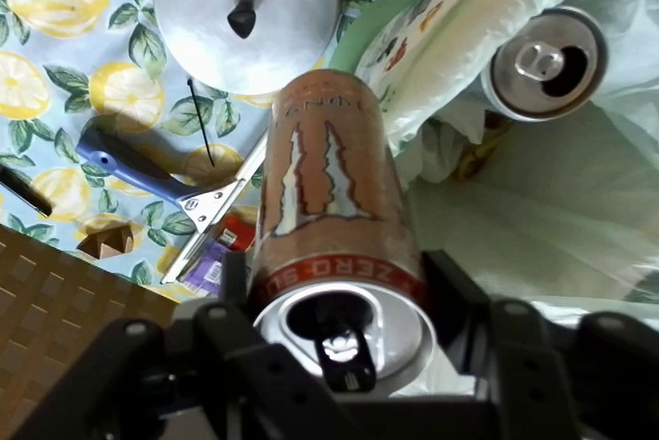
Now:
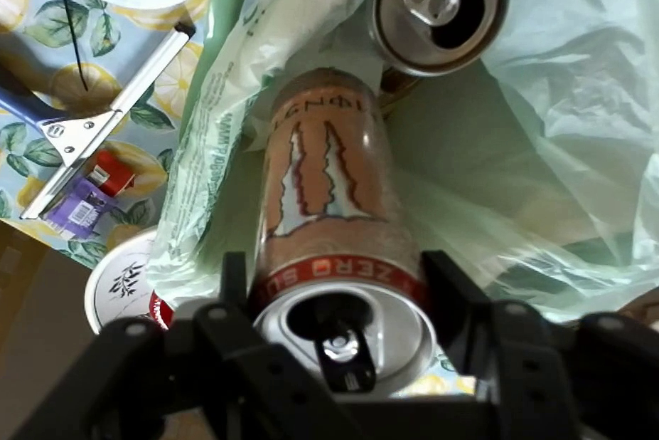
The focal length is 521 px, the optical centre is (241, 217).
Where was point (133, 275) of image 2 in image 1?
hidden
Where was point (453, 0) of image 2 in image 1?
[558, 58]
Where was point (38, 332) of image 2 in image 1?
hidden
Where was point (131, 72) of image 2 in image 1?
[251, 145]
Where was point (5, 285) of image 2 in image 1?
hidden
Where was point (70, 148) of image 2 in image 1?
[203, 217]
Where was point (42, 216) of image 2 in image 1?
[179, 279]
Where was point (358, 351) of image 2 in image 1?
moved
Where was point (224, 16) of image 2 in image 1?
hidden
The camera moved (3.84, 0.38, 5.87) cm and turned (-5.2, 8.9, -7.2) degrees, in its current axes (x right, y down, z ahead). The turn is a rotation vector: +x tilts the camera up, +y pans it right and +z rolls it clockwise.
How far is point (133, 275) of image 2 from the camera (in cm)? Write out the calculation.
Match in image 1: hidden, so can't triangulate
Depth by eye ≈ 60.8 cm
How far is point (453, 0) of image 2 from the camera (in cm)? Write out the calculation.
Match in image 1: (558, 58)
Lens distortion: small
With the camera's turn undone = (558, 58) rotated by (5.2, -8.9, 7.2) degrees = (482, 54)
Disparity in y = 54 - 0 = 54 px
Pixels from centre = 54 - 217 = -163 px
Depth = (focal length × move down - pixels from centre × move ahead) / disparity = (521 × 0.38 - (-163) × 5.87) / 54 = (197.98 - (-956.81)) / 54 = 1154.79 / 54 = 21.4 cm
